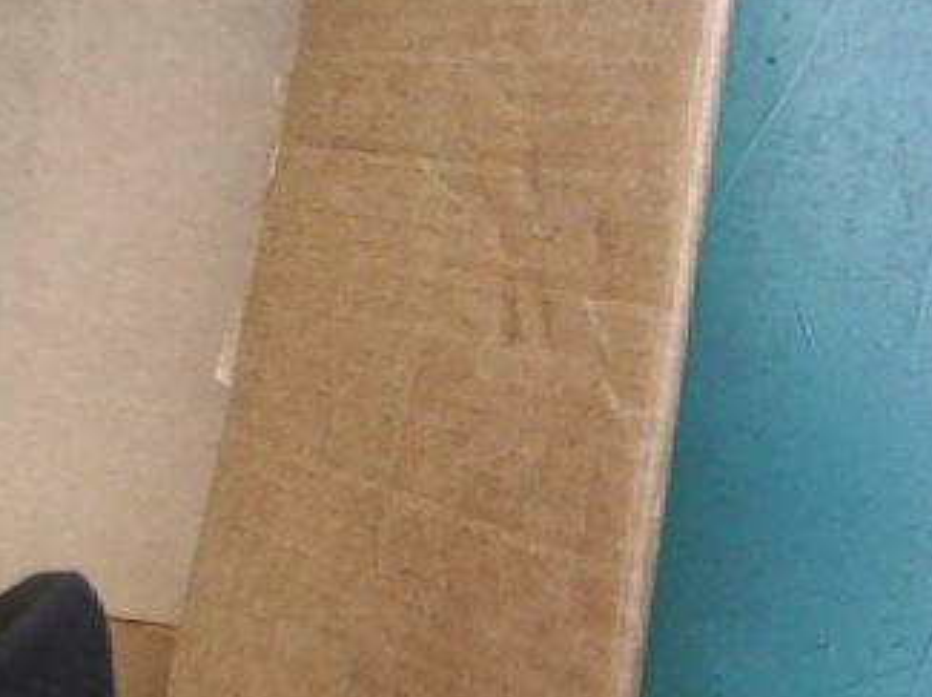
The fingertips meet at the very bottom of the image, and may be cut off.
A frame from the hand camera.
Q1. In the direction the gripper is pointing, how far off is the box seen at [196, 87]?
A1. 196 mm.

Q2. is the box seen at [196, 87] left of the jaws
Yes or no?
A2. Yes.

